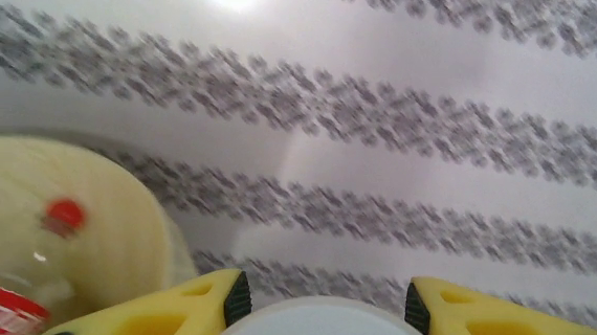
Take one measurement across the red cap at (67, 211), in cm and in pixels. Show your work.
Actual size ≈ 3.3 cm
Opposite edges: (49, 203), (85, 220)
Size in the image = √((85 − 49)² + (220 − 203)²) = 40 px
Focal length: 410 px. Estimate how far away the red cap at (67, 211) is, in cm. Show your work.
Depth = focal length × actual size ÷ size in the image = 410 × 3.3 ÷ 40 = 33.8 cm
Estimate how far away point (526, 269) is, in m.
0.528
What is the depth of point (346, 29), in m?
0.349
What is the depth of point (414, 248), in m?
0.505
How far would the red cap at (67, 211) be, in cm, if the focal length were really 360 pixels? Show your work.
Depth = focal length × actual size ÷ size in the image = 360 × 3.3 ÷ 40 = 29.7 cm
